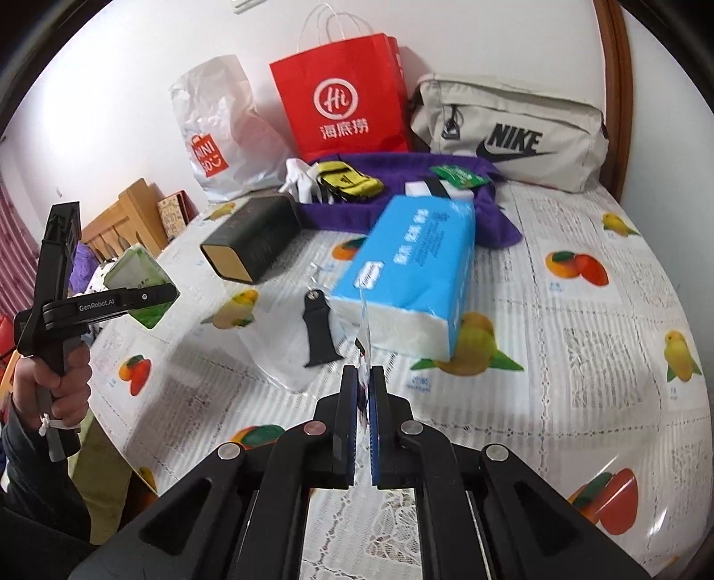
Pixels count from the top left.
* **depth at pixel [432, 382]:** 19.3 cm
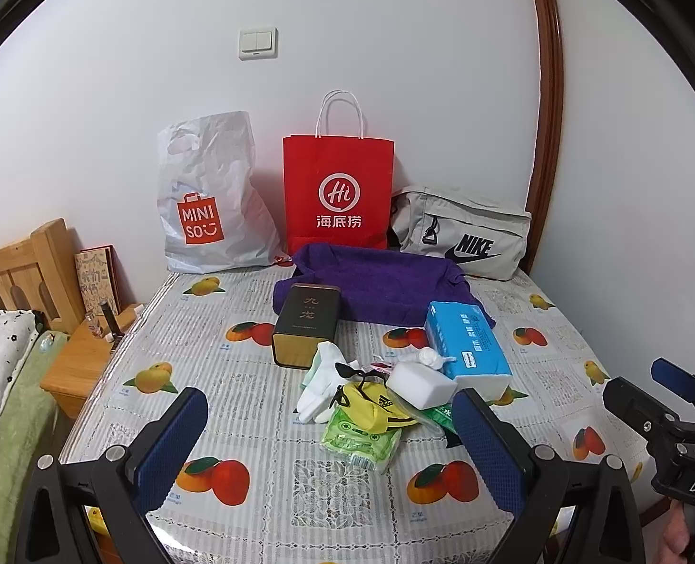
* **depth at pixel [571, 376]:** 38.3 cm
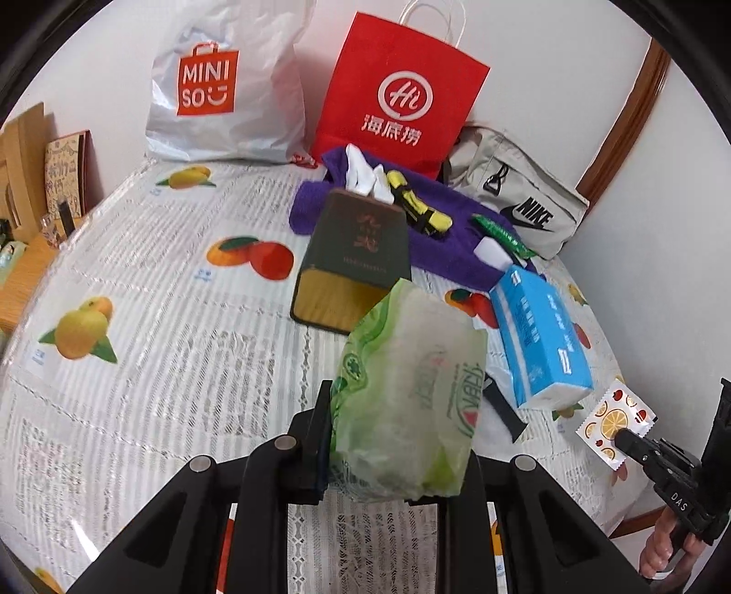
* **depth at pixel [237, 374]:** 17.6 cm
